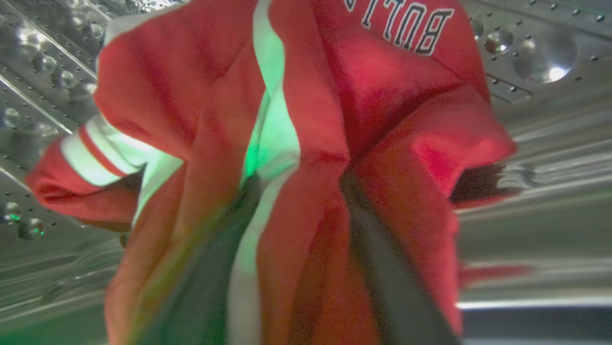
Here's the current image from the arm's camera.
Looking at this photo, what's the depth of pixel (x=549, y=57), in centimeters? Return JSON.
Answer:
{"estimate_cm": 23.4}
